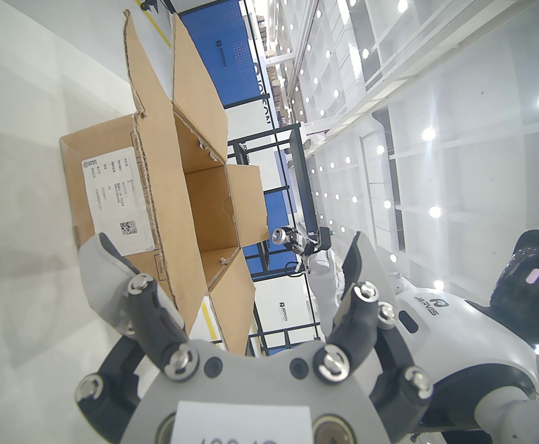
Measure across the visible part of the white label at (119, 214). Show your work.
Physical size ≈ 12.7 cm
Endpoints: (106, 153), (128, 254)
Size in the image = √((128 - 106)² + (254 - 153)²) = 103 px
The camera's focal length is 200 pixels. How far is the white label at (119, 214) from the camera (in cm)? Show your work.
Distance from the camera = focal length · physical size / size in the image = 200 · 12.7 / 103 = 24.7 cm
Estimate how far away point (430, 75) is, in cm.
352.0
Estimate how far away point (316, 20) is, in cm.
473.4
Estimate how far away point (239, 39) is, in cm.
281.2
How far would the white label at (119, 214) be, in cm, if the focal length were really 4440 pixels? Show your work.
Distance from the camera = focal length · physical size / size in the image = 4440 · 12.7 / 103 = 547.5 cm
